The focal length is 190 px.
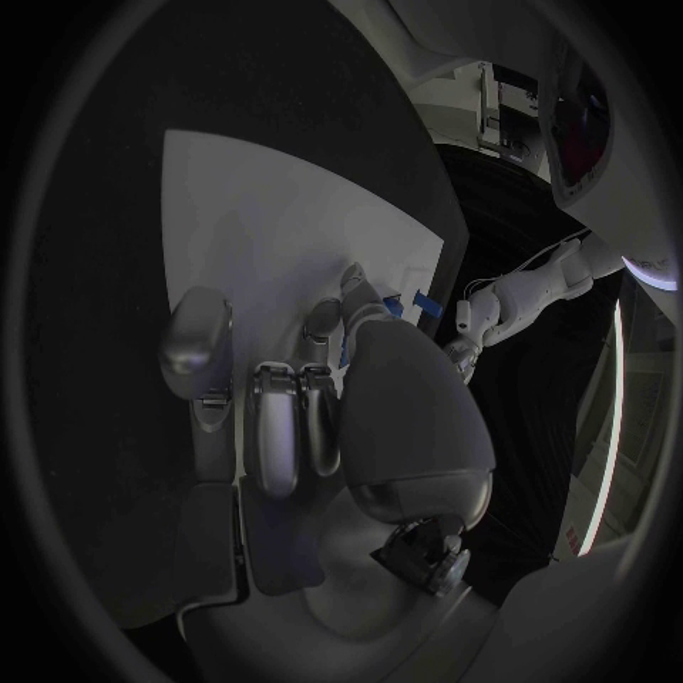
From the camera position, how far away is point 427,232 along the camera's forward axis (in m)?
0.24

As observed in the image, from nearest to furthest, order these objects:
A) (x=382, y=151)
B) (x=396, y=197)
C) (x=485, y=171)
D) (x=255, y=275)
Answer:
(x=255, y=275)
(x=382, y=151)
(x=396, y=197)
(x=485, y=171)

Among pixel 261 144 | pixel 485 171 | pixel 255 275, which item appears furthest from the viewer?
pixel 485 171

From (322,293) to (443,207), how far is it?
273 mm

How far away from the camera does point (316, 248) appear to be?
0.374 feet

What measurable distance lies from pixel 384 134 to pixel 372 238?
70 millimetres

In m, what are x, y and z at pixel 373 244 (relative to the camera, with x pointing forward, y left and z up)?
(0.156, -0.032, 0.067)

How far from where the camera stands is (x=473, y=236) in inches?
39.52

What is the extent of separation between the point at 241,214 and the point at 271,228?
0.056 feet

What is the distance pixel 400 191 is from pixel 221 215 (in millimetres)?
159

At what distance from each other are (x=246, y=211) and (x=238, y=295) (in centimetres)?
3.3

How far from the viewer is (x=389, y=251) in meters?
0.18

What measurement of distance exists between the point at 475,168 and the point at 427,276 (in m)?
1.25

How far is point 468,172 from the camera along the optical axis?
905 mm

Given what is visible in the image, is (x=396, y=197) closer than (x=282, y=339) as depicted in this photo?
No

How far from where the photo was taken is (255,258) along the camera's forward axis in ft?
0.29

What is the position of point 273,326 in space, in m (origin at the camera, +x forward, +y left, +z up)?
(0.113, 0.038, 0.007)

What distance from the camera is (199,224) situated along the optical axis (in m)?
0.06

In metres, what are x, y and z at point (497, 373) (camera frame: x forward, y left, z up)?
(0.769, -0.819, -0.135)

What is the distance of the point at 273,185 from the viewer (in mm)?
78

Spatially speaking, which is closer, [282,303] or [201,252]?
[201,252]

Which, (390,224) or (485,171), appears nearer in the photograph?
(390,224)

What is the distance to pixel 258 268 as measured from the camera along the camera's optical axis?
0.09m
